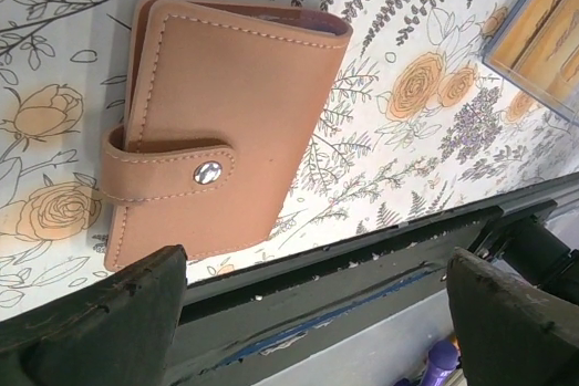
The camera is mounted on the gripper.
How far does the arm still need to advance before the fingertips are even with the little round metal snap at [207, 173], in centimetres? Roughly is fine.
=> Roughly 3 cm.
Give the lateral move that would center the gripper on the little round metal snap at [207, 173]. Use centimetres. Roughly is fine.
=> About 4 cm left.
The card holder at [233, 70]: still ahead of the fingertips after they advance 6.1 cm in the direction they face? Write 1 for yes and 0 for no.
=> 0
